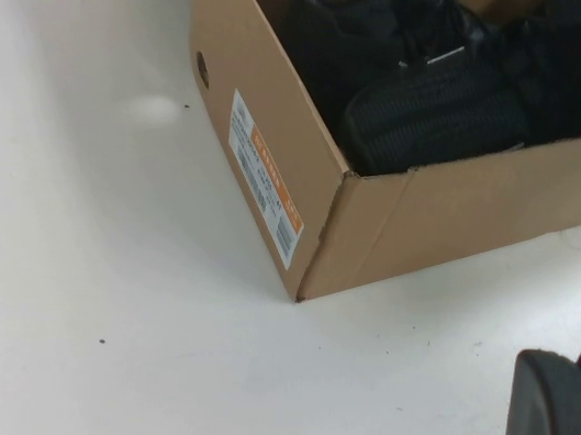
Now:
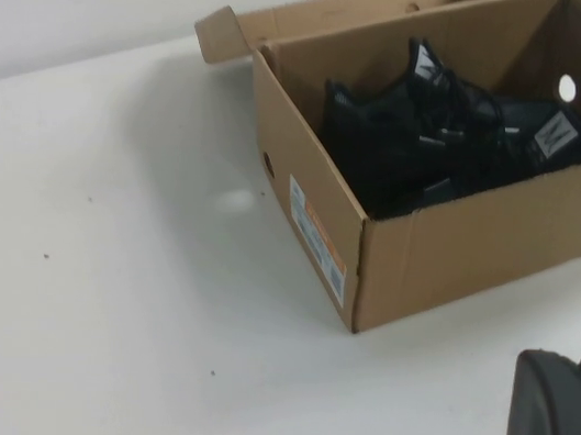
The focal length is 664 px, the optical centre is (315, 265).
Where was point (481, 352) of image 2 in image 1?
[444, 338]
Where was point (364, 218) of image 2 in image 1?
[345, 170]
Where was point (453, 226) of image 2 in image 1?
[447, 190]
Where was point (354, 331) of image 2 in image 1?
[298, 299]
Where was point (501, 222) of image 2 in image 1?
[499, 189]
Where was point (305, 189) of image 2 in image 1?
[256, 112]
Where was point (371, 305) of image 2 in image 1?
[326, 275]
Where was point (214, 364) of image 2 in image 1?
[114, 329]
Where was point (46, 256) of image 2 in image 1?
out of view
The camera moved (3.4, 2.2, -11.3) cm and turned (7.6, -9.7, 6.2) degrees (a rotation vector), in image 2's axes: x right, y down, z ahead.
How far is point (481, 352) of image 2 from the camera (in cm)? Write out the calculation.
In image 1: (444, 338)
Lens distortion: small
Corrected for the turn = (444, 338) rotated by (-7.6, 9.7, -6.2) degrees = (583, 413)
Disparity in x = 583 − 481 = 102 px
Pixels from centre = 583 − 315 = 268 px
Depth = (focal length × move right − pixels from centre × move ahead) ÷ disparity = (664 × 3.4 − 268 × (-11.3)) ÷ 102 = (2257.6 − (-3028.4)) ÷ 102 = 5286 ÷ 102 = 51.8 cm
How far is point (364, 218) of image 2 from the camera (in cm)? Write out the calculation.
In image 1: (345, 170)
Lens distortion: small
Corrected for the turn = (345, 170) rotated by (-7.6, 9.7, -6.2) degrees = (453, 249)
Disparity in x = 453 − 364 = 89 px
Pixels from centre = 453 − 315 = 138 px
Depth = (focal length × move right − pixels from centre × move ahead) ÷ disparity = (664 × 3.4 − 138 × (-11.3)) ÷ 89 = (2257.6 − (-1559.4)) ÷ 89 = 3817 ÷ 89 = 42.9 cm
